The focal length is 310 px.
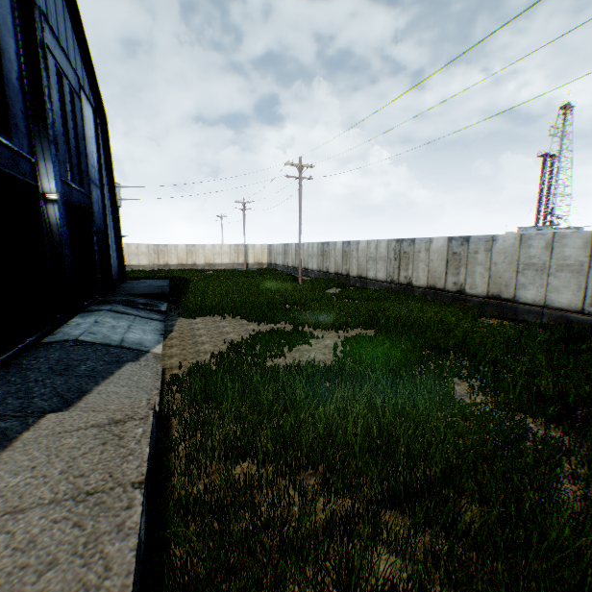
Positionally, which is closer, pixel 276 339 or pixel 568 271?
pixel 276 339

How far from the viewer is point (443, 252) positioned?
657 inches

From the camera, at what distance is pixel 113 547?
102 inches

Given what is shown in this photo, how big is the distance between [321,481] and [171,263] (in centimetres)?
4341

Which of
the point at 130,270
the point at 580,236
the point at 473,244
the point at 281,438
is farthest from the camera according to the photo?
the point at 130,270

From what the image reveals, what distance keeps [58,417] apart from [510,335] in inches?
497

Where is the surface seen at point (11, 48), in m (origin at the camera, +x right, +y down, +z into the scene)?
(-7.61, -6.61, 8.18)

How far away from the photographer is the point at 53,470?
11.4ft

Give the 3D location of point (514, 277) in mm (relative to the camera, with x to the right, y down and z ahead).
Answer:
(9363, -810, 13304)

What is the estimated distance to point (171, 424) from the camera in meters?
5.62

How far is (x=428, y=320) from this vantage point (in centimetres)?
1224

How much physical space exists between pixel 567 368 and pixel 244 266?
3875cm

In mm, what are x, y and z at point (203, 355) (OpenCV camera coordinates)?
(-2823, 1786, 9275)

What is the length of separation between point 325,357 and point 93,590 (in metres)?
7.22

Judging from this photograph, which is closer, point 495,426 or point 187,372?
point 495,426

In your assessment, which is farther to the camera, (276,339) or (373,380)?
(276,339)

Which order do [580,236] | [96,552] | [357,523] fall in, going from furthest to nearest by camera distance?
[580,236]
[357,523]
[96,552]

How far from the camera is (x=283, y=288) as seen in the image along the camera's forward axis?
2153cm

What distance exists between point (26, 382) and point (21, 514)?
3.86 meters

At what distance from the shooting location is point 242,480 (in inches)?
154

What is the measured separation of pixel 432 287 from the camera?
17495mm

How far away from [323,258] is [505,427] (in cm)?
2519

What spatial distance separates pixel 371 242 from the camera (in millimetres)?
22643
